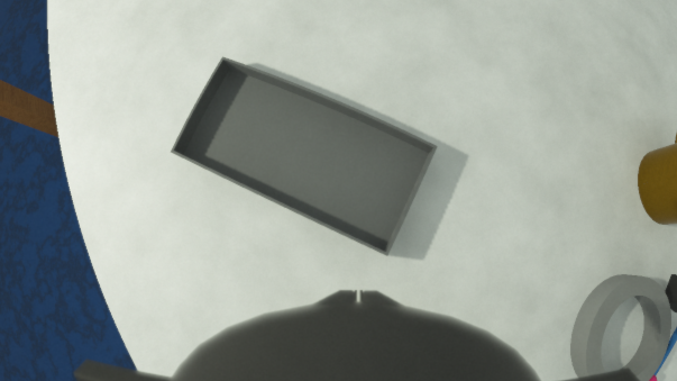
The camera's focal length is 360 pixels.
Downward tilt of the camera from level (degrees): 82
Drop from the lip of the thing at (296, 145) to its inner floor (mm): 17
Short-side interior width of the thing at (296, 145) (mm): 79
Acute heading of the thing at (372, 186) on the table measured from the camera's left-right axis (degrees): 26
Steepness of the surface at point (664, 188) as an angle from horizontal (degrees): 90
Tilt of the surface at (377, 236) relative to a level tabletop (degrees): 0
